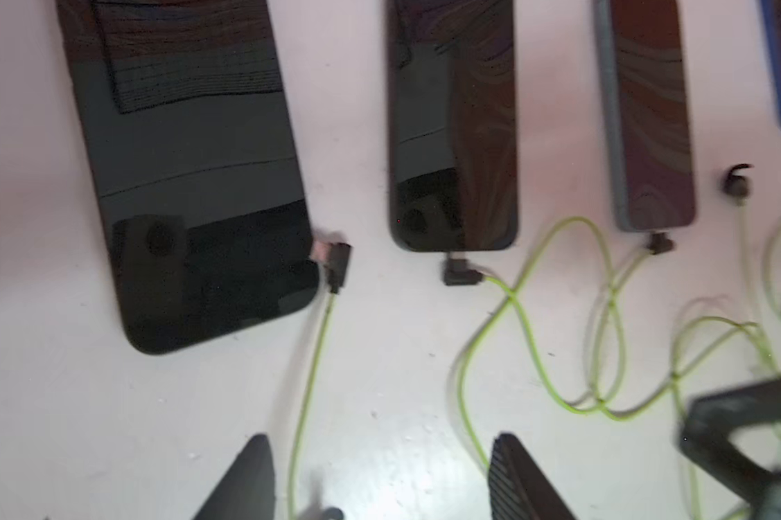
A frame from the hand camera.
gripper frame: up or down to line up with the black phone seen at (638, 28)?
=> up
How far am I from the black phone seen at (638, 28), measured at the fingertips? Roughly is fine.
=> 30cm
